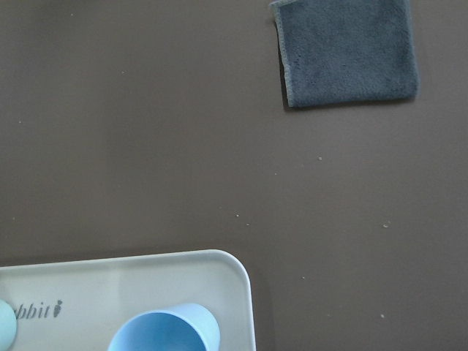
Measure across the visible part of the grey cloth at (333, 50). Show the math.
Physical size: about 12.4 cm
Endpoints: (279, 55), (412, 45)
Size in the image = sqrt((412 - 279)^2 + (55 - 45)^2) = 133 px
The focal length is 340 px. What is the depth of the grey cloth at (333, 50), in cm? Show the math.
Distance = focal length * physical size / size in the image = 340 * 12.4 / 133 = 31.7 cm
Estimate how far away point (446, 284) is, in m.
0.288
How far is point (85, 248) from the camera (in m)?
0.341
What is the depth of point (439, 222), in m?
0.297
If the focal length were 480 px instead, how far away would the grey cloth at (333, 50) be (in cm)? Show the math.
Distance = focal length * physical size / size in the image = 480 * 12.4 / 133 = 44.8 cm
